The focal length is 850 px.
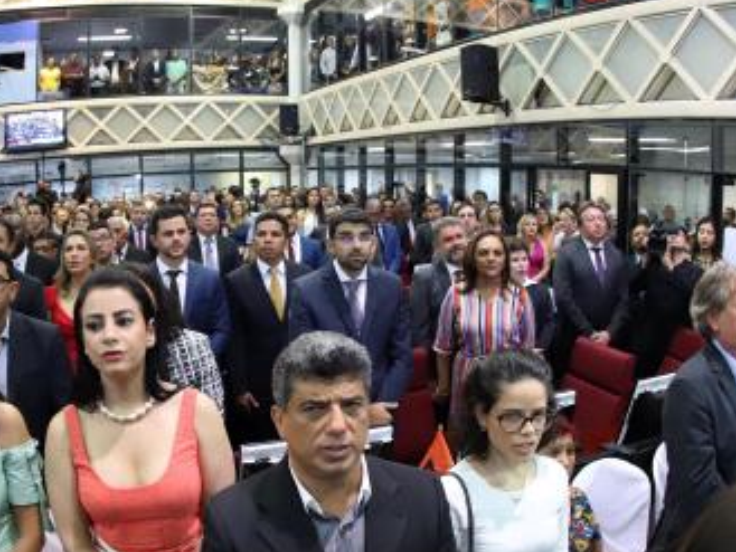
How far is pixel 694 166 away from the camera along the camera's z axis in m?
7.35

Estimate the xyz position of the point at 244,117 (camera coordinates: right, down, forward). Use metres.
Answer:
(-2.31, -2.94, 15.79)

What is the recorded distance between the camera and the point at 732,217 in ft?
22.8

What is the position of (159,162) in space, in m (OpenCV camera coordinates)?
(-3.88, -2.12, 15.65)

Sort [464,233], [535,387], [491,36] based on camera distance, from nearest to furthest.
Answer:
[535,387] < [464,233] < [491,36]

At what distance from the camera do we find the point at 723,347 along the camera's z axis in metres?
2.80

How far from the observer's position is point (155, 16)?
15442 mm

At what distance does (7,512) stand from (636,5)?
7073mm

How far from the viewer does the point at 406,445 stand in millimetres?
4153

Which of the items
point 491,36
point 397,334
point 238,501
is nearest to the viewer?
point 238,501

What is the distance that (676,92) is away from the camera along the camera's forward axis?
7332 mm

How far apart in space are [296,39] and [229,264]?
428 inches

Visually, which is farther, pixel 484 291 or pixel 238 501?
pixel 484 291

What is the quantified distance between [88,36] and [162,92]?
1672mm

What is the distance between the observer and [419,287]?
4.89 metres

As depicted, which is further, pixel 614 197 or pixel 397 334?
pixel 614 197

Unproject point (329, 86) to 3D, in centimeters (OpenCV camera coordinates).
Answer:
(-67, -321, 1454)

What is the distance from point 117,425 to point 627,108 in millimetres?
6643

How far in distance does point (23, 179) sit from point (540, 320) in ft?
42.3

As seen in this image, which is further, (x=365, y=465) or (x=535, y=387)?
(x=535, y=387)

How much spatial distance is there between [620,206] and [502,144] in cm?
213

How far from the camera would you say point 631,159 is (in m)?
8.07

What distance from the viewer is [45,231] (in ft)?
20.6
